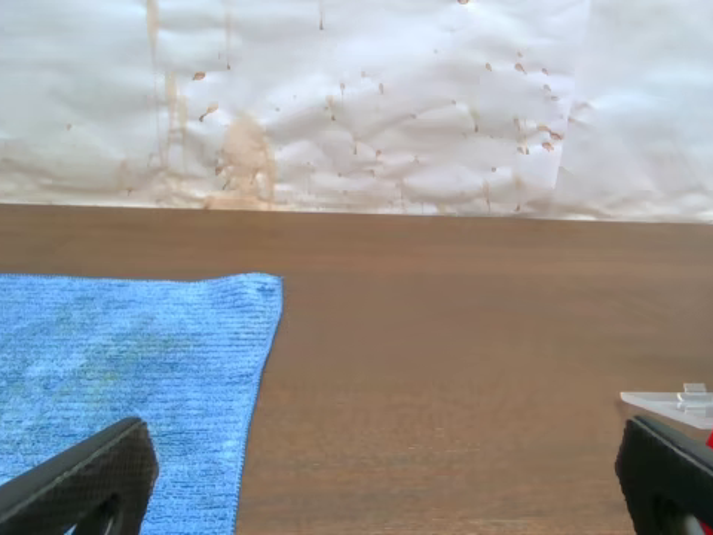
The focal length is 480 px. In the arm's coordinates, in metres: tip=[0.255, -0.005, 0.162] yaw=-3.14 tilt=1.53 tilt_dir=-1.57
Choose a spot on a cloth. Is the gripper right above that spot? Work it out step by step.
Cloth: pixel (49, 355)
Where the gripper would land: below the picture
Error right in the picture ≈ -0.251 m
Error up in the picture ≈ 0.202 m
Picture right, in the arm's axes = (cos(yaw), sin(yaw)) = (cos(-3.14), sin(-3.14)) = (-1.000, -0.002)
Picture up, in the arm's axes = (-sin(yaw), cos(yaw)) = (0.002, -1.000)
Move = error right · picture right + error up · picture up = -0.251 · (-1.000, -0.002) + 0.202 · (0.002, -1.000) = (0.251, -0.201) m
Target = tip + move = (0.255, -0.005) + (0.251, -0.201) = (0.506, -0.206) m
Distance to move = √(0.251² + (-0.201)²) = 0.322 m
Lined up (within 0.02 m)? 0.322 ≥ 0.02, so no
